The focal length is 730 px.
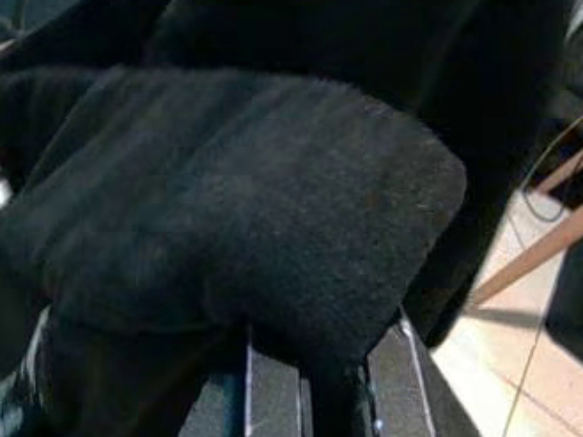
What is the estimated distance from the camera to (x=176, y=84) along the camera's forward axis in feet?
0.391

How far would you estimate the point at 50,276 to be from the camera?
0.351ft

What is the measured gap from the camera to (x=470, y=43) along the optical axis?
0.109 metres

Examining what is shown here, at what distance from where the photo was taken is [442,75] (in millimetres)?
112

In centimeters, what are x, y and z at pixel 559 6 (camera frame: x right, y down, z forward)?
(3.9, -3.1, 10.7)

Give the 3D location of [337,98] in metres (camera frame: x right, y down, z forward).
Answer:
(0.006, -0.016, 0.098)

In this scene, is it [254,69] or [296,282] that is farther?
[254,69]

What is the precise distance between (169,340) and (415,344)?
0.110 ft

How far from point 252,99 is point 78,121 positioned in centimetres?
4.2

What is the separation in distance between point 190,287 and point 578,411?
4.761 feet

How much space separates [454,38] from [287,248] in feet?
0.157

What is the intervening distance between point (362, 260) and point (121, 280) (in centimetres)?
3.3

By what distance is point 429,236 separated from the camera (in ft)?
0.294

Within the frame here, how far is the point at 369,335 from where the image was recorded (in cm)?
8.0

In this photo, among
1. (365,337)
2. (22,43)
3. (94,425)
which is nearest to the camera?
(365,337)

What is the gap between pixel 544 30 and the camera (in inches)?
4.26

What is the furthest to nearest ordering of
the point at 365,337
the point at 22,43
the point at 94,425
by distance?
1. the point at 22,43
2. the point at 94,425
3. the point at 365,337

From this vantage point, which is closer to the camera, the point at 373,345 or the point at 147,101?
the point at 373,345

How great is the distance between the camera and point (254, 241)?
0.270ft

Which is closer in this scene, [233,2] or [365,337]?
[365,337]

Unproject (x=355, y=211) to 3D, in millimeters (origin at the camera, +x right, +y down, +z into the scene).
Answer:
(7, -1, 86)

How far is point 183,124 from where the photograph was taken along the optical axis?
4.36 inches

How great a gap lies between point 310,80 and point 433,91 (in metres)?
0.021
